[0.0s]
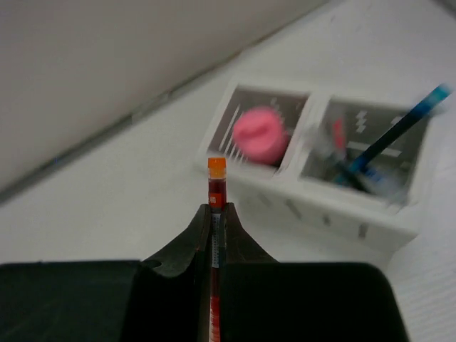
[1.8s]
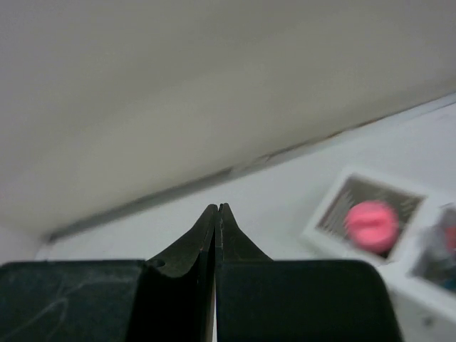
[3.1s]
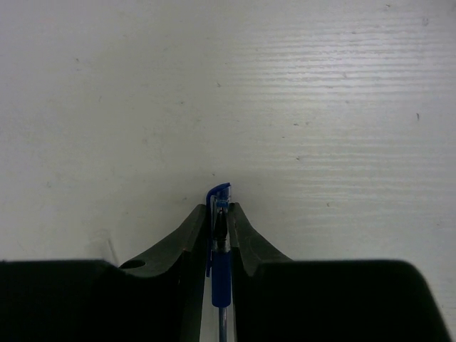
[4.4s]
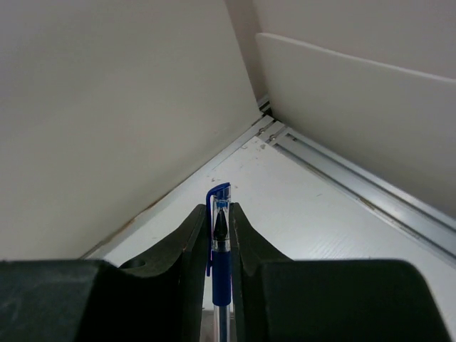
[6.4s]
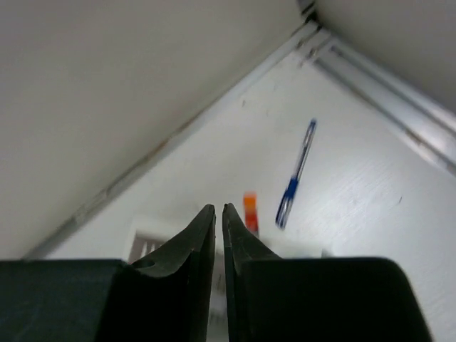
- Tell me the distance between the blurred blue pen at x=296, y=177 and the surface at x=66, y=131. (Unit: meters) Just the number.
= 0.335
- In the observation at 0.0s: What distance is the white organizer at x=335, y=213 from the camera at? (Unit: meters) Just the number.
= 0.208
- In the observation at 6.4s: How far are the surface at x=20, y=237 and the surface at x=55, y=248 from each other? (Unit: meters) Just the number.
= 0.065
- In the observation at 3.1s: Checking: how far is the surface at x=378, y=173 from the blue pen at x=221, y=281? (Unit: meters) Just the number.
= 0.095
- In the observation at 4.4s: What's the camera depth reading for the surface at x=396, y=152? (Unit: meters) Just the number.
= 0.361
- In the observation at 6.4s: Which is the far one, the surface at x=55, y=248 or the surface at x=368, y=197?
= surface at x=55, y=248
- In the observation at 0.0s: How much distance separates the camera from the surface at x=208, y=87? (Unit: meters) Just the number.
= 0.477
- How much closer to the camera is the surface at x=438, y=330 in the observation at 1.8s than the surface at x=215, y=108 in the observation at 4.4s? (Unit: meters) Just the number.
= 0.242
